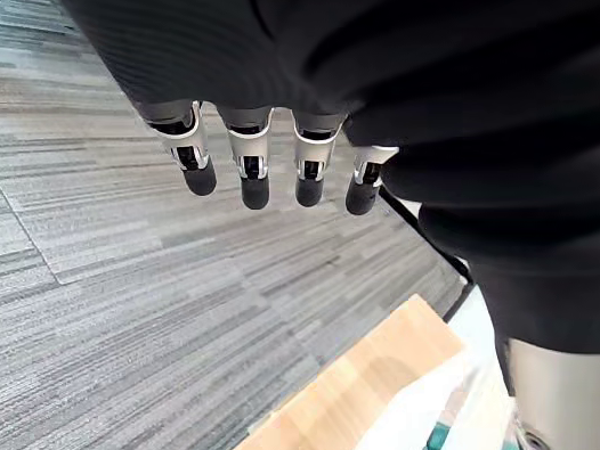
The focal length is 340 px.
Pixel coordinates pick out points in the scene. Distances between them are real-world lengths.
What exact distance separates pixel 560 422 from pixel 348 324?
0.935m

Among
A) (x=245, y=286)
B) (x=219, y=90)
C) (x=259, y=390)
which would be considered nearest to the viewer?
(x=219, y=90)

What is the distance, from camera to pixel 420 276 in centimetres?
133.3

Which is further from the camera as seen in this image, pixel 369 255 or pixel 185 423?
pixel 369 255

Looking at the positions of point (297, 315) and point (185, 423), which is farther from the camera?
point (297, 315)

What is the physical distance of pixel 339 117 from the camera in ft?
0.455

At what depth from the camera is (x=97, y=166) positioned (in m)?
0.916

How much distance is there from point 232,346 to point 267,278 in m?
0.223

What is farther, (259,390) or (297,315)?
(297,315)

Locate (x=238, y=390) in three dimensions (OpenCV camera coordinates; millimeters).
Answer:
(-125, 341, 705)

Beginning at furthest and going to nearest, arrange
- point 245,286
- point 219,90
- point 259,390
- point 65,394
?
point 245,286 → point 259,390 → point 65,394 → point 219,90

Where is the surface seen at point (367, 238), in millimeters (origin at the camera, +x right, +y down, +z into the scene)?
(263, 55, 1318)

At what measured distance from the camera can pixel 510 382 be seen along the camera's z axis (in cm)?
7.9

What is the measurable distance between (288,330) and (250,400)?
7.66 inches

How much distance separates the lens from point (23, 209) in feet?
2.466

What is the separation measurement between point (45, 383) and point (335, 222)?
927 mm

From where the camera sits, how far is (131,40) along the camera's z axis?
2.61 inches

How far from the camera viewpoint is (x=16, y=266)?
0.672 m

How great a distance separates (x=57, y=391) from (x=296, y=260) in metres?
0.618

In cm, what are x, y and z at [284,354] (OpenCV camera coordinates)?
(-3.7, 31.0, 80.9)

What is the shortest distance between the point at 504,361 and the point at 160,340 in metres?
0.731

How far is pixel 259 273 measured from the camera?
0.933 metres

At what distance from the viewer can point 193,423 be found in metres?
0.629
